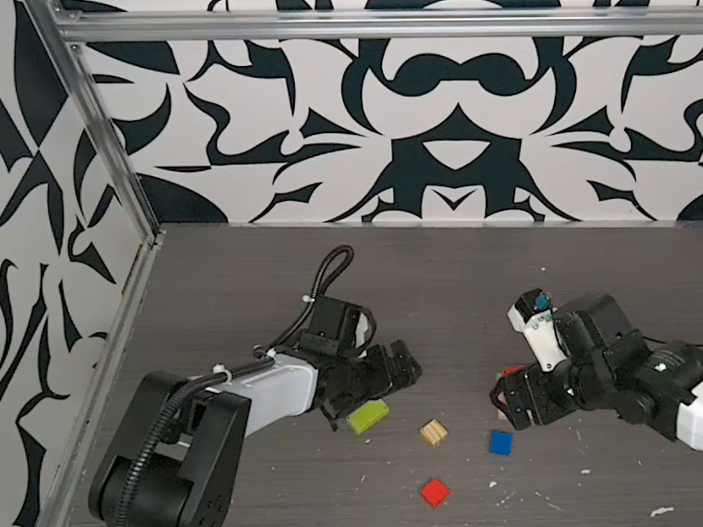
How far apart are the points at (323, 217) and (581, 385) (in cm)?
74.5
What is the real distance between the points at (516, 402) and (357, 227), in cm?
63.5
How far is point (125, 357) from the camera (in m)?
1.103
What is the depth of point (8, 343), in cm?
87.7
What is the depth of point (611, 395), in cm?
60.1
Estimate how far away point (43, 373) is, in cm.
95.5
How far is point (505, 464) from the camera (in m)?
0.930
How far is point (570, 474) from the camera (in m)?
0.921
